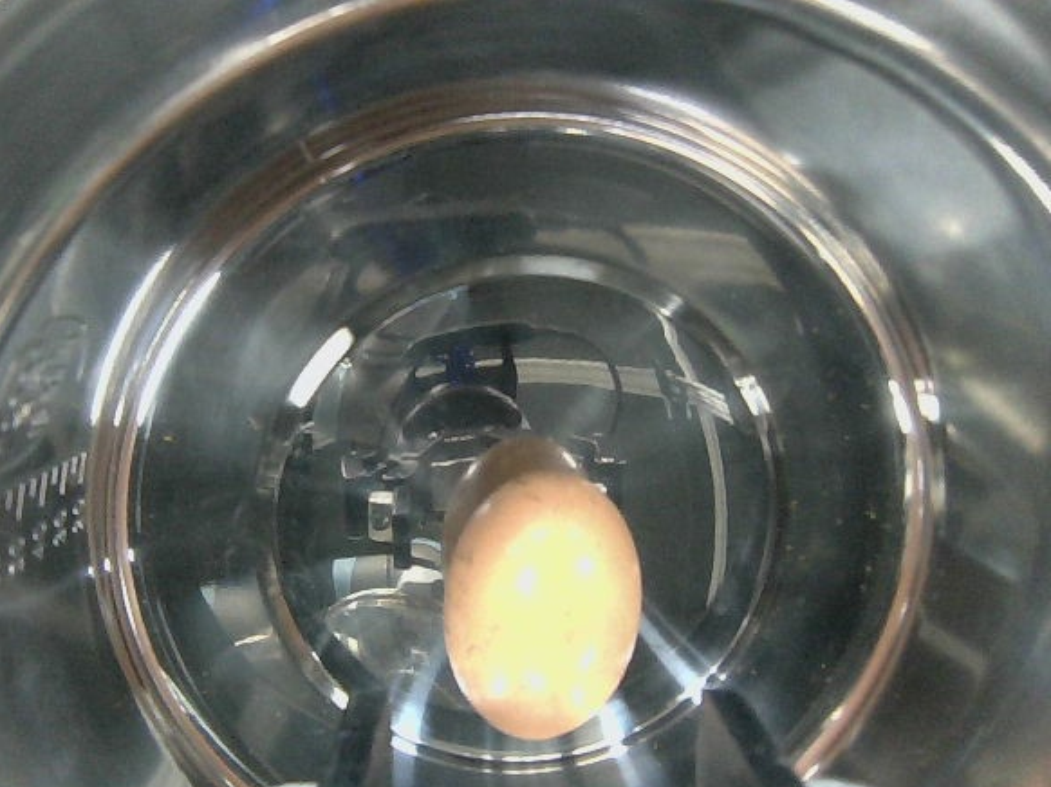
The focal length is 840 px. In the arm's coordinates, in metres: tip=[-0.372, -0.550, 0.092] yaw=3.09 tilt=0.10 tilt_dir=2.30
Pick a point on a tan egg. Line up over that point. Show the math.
Tan egg: pixel (542, 576)
Where the gripper would land: (542, 734)
Offset right in the picture ≈ -0.001 m
Offset up in the picture ≈ 0.032 m
Picture right, in the arm's axes = (cos(yaw), sin(yaw)) = (cos(3.09), sin(3.09)) = (-0.999, 0.052)
Picture up, in the arm's axes = (-sin(yaw), cos(yaw)) = (-0.052, -0.999)
Move = offset right × picture right + offset up × picture up = -0.001 × (-0.999, 0.052) + 0.032 × (-0.052, -0.999) = (-0.001, -0.032) m
New position = tip + move = (-0.372, -0.550) + (-0.001, -0.032) = (-0.373, -0.582) m
Length of the move = √((-0.001)² + (-0.032)²) = 0.032 m
Lined up to begin with (within 0.02 m)? 0.032 ≥ 0.02, so no
